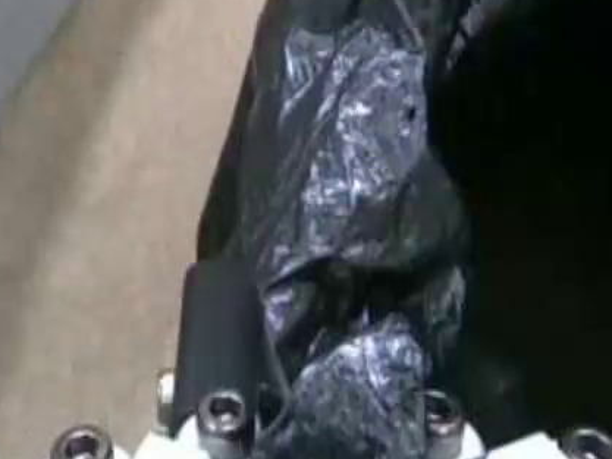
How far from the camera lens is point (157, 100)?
55.1 cm

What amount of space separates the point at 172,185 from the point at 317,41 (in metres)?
0.416

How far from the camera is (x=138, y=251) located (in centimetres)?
50.4

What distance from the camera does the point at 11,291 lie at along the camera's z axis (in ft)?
1.626

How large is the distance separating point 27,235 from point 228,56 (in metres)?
0.185

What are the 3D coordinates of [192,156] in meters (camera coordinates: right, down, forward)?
(-0.085, -0.041, 0.532)

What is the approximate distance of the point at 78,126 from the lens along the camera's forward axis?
54.5 centimetres

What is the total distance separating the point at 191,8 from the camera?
58.3cm

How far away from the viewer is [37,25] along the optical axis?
55.0cm

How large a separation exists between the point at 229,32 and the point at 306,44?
0.466 metres

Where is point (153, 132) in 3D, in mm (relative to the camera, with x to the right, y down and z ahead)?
(-117, -55, 541)

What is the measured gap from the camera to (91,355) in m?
0.476

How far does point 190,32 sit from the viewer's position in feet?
1.884

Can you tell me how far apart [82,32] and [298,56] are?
0.505 metres
